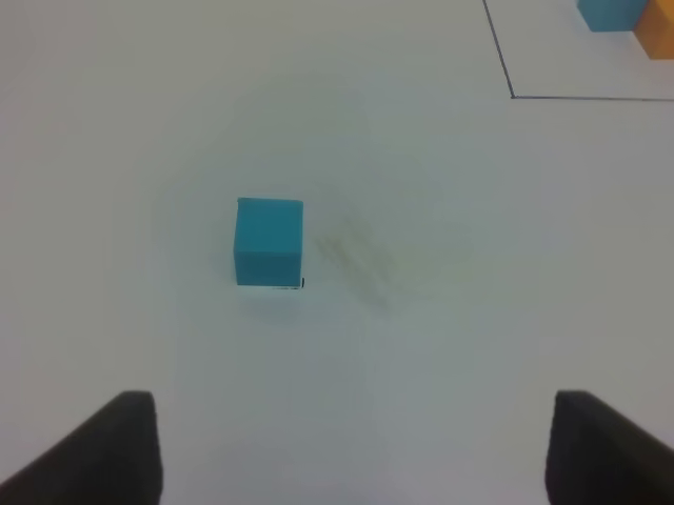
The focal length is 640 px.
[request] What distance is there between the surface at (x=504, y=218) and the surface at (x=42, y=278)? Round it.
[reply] I get 12 inches.
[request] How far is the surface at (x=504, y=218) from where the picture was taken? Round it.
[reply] Approximately 18 inches.
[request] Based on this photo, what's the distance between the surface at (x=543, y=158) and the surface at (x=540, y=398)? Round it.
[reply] The distance is about 8 inches.
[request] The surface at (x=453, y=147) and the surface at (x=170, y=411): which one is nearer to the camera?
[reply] The surface at (x=170, y=411) is closer to the camera.
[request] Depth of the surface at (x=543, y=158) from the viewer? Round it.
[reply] Approximately 19 inches.
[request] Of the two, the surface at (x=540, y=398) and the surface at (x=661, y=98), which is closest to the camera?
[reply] It's the surface at (x=540, y=398).
